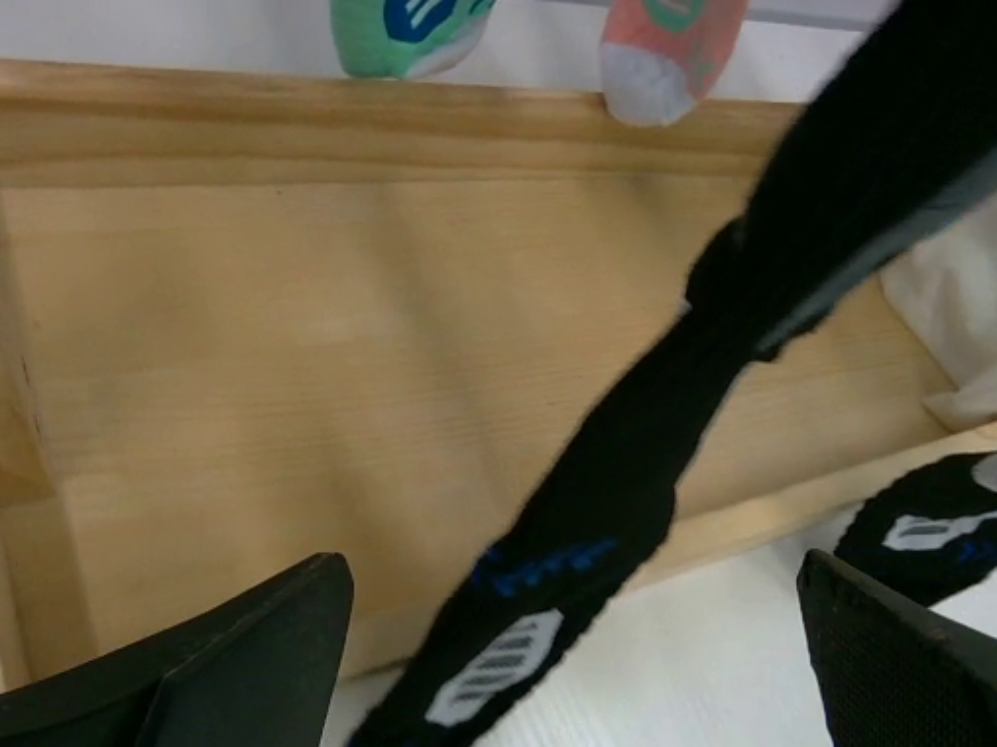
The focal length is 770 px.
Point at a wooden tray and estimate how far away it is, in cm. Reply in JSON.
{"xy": [290, 315], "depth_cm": 32.0}
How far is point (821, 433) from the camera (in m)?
0.43
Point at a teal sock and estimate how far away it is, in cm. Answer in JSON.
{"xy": [386, 38], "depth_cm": 30.5}
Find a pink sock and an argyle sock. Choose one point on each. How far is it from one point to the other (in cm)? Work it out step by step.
Pink sock: at (665, 50), depth ~ 31.4 cm
Argyle sock: at (889, 156), depth ~ 9.1 cm
Difference in the image plane ~ 13.6 cm
Depth difference = 31.4 - 9.1 = 22.3 cm
Distance = sqrt(difference in the image plane**2 + depth difference**2) = sqrt(13.6**2 + 22.3**2) = 26.1 cm
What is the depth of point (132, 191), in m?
0.31
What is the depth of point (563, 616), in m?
0.23
